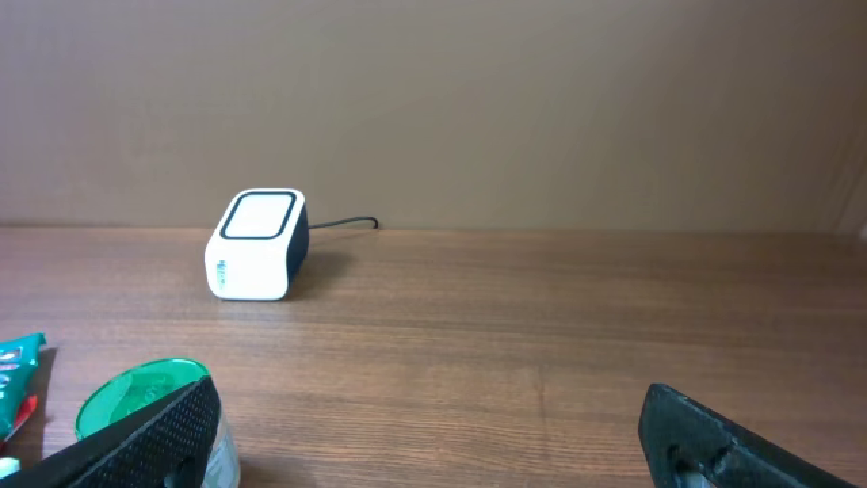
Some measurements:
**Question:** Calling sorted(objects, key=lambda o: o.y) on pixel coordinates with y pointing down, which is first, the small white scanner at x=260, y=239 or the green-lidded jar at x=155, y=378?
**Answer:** the small white scanner

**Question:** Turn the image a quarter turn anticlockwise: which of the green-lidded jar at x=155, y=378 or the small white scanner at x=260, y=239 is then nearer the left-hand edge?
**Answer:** the small white scanner

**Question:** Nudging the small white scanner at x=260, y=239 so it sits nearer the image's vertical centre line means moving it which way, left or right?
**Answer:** right

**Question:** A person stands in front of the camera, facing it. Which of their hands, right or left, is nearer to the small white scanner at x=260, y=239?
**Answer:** right

